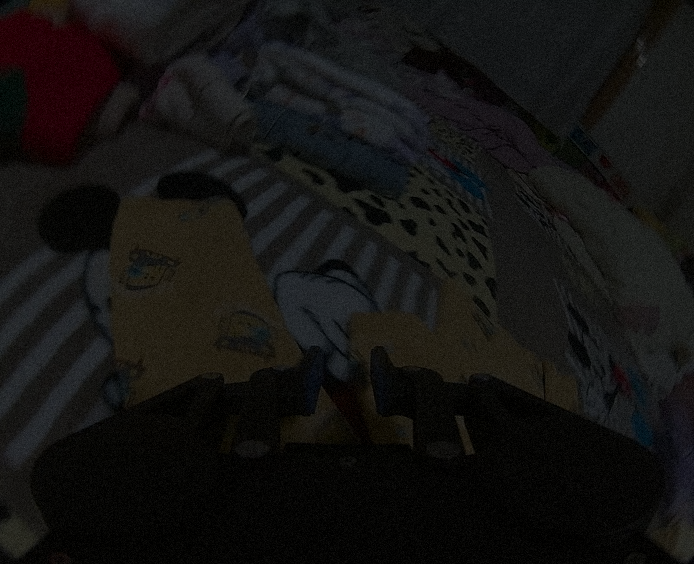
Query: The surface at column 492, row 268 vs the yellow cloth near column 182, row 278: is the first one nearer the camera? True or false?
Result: False
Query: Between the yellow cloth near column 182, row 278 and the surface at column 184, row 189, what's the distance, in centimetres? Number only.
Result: 9.0
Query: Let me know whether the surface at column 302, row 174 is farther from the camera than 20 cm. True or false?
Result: True
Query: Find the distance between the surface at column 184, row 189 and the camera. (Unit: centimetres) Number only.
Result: 21.6
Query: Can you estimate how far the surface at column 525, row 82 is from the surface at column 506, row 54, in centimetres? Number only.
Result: 16.3
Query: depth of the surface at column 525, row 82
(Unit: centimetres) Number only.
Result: 116.6
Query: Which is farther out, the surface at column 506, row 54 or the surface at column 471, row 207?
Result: surface at column 506, row 54
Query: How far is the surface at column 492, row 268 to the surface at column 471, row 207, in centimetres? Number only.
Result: 16.0
